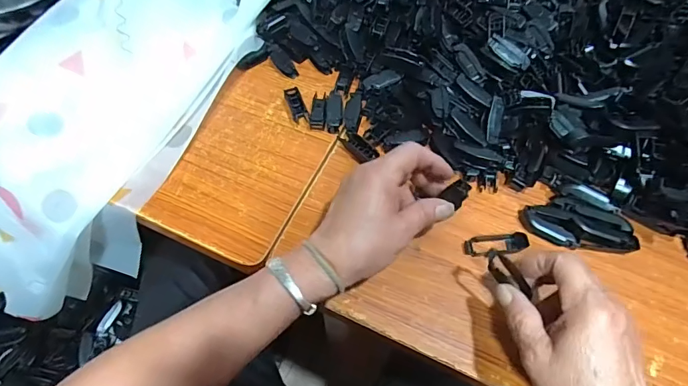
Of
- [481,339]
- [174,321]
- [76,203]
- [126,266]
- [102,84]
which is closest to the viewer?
[174,321]

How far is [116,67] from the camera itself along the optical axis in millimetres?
454

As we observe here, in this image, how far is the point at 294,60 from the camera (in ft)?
1.63

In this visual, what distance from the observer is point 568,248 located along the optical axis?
1.274 ft

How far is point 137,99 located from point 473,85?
0.37m

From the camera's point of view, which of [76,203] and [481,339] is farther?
[76,203]

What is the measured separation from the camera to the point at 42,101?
428mm

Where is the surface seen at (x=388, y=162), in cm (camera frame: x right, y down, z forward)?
(3.5, -2.3, 32.2)

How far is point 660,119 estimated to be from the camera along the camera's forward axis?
39.4 centimetres

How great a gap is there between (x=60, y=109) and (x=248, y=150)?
19.9cm

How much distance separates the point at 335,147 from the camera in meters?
0.45

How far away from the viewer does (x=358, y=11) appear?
49.2 cm

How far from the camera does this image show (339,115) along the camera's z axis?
454 millimetres

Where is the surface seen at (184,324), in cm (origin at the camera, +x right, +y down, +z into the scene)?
(-11.2, 9.3, 29.2)

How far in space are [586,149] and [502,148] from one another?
9.5 cm

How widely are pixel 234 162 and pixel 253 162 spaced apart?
0.81 inches

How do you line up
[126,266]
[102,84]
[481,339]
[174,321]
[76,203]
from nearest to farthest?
1. [174,321]
2. [481,339]
3. [76,203]
4. [102,84]
5. [126,266]

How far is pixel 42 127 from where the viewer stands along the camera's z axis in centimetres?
43.0

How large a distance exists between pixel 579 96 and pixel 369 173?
286mm

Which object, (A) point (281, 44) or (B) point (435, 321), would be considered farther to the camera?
(A) point (281, 44)

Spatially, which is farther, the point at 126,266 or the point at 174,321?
the point at 126,266

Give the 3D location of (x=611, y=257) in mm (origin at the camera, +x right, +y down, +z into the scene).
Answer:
(250, 60, 389)

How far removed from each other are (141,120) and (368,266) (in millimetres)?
333
